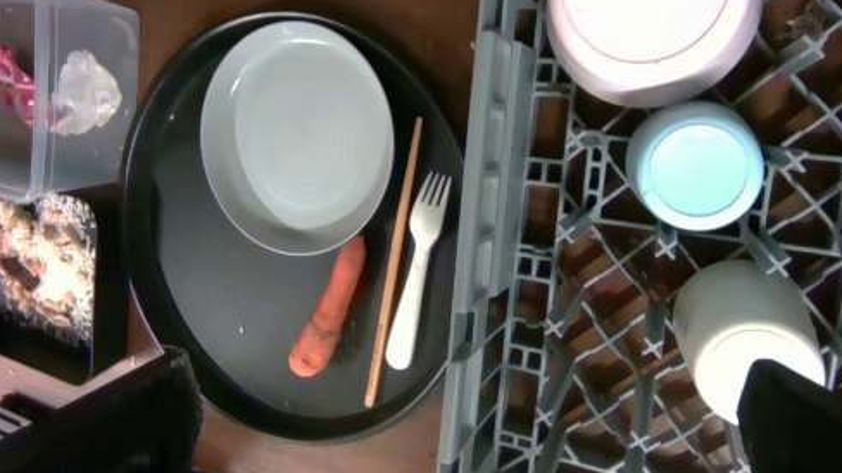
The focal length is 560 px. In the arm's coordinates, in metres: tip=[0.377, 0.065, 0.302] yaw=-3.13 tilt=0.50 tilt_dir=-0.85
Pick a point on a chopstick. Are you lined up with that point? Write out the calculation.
Chopstick: pixel (416, 140)
Spot straight below the gripper: (613, 209)
Gap right in the picture ≈ -0.146 m
Gap up in the picture ≈ 0.047 m
Picture right, in the arm's axes = (cos(yaw), sin(yaw)) = (cos(-3.13), sin(-3.13)) = (-1.000, -0.012)
Picture up, in the arm's axes = (-sin(yaw), cos(yaw)) = (0.012, -1.000)
Move = gap right * picture right + gap up * picture up = -0.146 * (-1.000, -0.012) + 0.047 * (0.012, -1.000) = (0.147, -0.045) m
New position = tip + move = (0.377, 0.065) + (0.147, -0.045) = (0.524, 0.020) m
Length of the move = sqrt(0.147^2 + (-0.045)^2) = 0.154 m
Lined up (within 0.02 m)? 0.154 >= 0.02, so no
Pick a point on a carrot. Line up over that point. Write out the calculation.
Carrot: pixel (313, 353)
Spot straight below the gripper: (613, 209)
Gap right in the picture ≈ -0.229 m
Gap up in the picture ≈ -0.123 m
Picture right, in the arm's axes = (cos(yaw), sin(yaw)) = (cos(-3.13), sin(-3.13)) = (-1.000, -0.012)
Picture up, in the arm's axes = (-sin(yaw), cos(yaw)) = (0.012, -1.000)
Move = gap right * picture right + gap up * picture up = -0.229 * (-1.000, -0.012) + (-0.123) * (0.012, -1.000) = (0.228, 0.126) m
New position = tip + move = (0.377, 0.065) + (0.228, 0.126) = (0.605, 0.191) m
Length of the move = sqrt(0.228^2 + 0.126^2) = 0.260 m
Lined up to begin with (within 0.02 m)? 0.260 >= 0.02, so no
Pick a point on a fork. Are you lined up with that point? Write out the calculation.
Fork: pixel (427, 214)
Spot straight below the gripper: (613, 209)
Gap right in the picture ≈ -0.136 m
Gap up in the picture ≈ -0.009 m
Picture right, in the arm's axes = (cos(yaw), sin(yaw)) = (cos(-3.13), sin(-3.13)) = (-1.000, -0.012)
Picture up, in the arm's axes = (-sin(yaw), cos(yaw)) = (0.012, -1.000)
Move = gap right * picture right + gap up * picture up = -0.136 * (-1.000, -0.012) + (-0.009) * (0.012, -1.000) = (0.136, 0.011) m
New position = tip + move = (0.377, 0.065) + (0.136, 0.011) = (0.513, 0.076) m
Length of the move = sqrt(0.136^2 + 0.011^2) = 0.136 m
Lined up (within 0.02 m)? 0.136 >= 0.02, so no
